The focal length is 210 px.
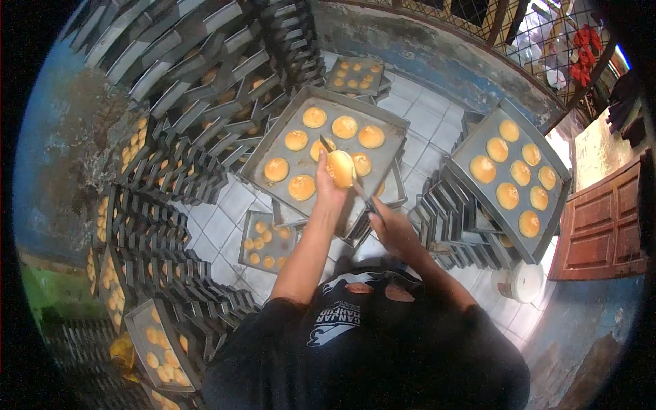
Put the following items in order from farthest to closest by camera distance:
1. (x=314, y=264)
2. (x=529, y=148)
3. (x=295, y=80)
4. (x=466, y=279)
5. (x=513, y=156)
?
1. (x=295, y=80)
2. (x=466, y=279)
3. (x=513, y=156)
4. (x=529, y=148)
5. (x=314, y=264)

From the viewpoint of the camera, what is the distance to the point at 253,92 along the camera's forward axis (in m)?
0.699

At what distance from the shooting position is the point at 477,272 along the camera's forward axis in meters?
1.199

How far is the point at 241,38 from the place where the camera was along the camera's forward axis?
495 mm

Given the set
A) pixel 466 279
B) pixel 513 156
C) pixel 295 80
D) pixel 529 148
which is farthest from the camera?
pixel 295 80

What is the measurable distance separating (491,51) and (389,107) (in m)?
1.071

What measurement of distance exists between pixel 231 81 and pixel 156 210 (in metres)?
1.404

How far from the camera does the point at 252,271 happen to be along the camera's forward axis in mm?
1431

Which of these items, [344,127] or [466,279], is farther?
[466,279]

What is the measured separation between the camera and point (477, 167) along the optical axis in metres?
0.525

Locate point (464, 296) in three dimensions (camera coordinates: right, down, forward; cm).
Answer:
(26.9, 19.6, 34.0)

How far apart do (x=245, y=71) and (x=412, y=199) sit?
1.350m

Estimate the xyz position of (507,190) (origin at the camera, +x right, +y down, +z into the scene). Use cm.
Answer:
(53.9, -3.6, 48.8)

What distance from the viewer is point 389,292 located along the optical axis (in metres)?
0.351

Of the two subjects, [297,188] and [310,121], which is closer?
[297,188]

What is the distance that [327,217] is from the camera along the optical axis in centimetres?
46.2

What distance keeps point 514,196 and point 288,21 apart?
1663 mm

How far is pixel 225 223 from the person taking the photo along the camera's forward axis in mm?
1667

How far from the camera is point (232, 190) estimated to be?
1684 millimetres

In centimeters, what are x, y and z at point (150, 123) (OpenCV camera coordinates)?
(-114.9, -49.4, 85.7)

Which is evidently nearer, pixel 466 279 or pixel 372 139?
pixel 372 139

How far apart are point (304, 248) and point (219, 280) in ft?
5.187

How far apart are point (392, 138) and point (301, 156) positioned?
0.328 meters
